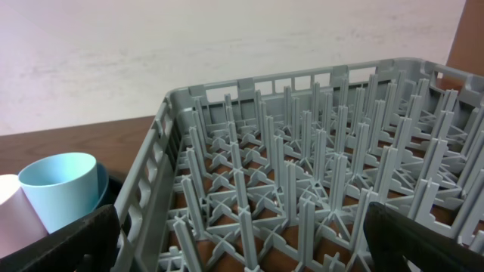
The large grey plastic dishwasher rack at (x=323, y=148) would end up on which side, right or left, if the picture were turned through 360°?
right
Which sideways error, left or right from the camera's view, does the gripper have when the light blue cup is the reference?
right
